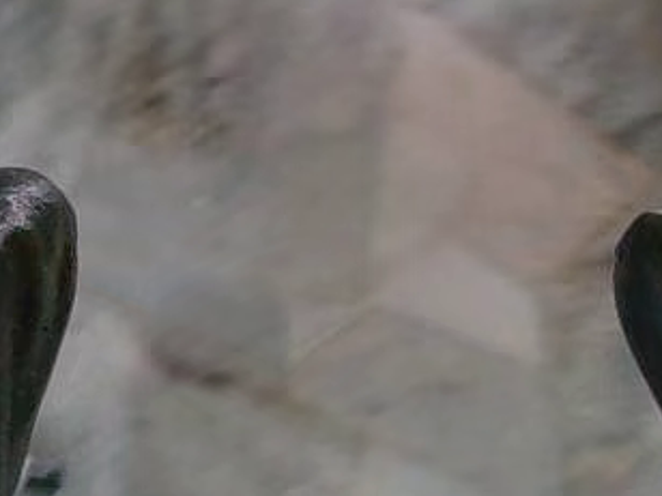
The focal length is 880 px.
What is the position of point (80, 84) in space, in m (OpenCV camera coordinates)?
(-0.279, -0.182, 0.957)

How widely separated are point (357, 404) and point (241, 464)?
0.119 m

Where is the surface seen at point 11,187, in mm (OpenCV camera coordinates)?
(-34, -6, 91)

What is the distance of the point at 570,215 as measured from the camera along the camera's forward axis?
91.1 cm

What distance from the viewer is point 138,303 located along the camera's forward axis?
2.777 ft

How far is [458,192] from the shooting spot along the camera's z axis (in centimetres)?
91.7

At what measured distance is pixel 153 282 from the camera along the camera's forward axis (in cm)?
85.7

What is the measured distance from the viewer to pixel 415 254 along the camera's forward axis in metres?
0.886

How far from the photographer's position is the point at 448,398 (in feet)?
2.728

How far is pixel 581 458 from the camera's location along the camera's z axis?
0.816 m

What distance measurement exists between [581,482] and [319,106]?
460mm

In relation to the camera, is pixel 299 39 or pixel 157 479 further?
pixel 299 39

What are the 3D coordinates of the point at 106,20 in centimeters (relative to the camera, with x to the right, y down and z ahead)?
(-26.5, -26.8, 100.7)

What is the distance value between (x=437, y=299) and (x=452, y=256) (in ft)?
0.160

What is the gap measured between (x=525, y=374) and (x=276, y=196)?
301 mm

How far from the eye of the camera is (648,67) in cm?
100.8

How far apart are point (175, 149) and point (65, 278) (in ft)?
2.755

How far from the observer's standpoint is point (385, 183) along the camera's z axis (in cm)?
91.7

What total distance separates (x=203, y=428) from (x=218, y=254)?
6.76 inches
